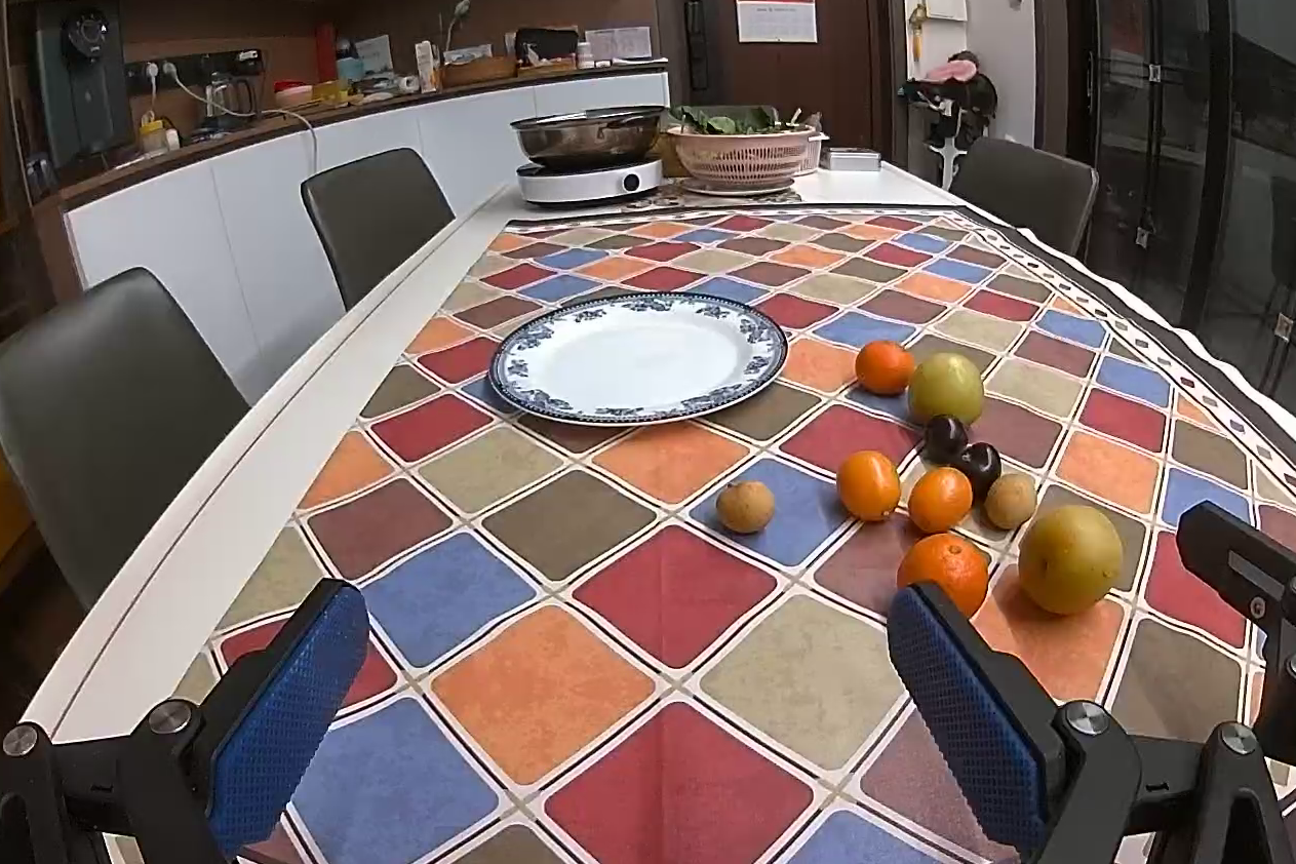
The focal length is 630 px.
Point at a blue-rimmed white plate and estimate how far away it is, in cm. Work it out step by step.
Position in the image: (632, 359)
Endpoints: (494, 358), (785, 358)
Size in the image = 785 - 494 = 291 px
Real size ~ 21.5 cm
Distance = focal length * real size / size in the image = 630 * 21.5 / 291 = 46.5 cm
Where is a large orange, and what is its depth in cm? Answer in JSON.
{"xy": [940, 558], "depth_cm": 22.4}
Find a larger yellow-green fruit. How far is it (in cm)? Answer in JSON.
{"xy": [1071, 553], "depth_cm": 20.5}
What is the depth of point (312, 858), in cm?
15.9
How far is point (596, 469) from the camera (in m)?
0.357
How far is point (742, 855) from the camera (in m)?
0.162
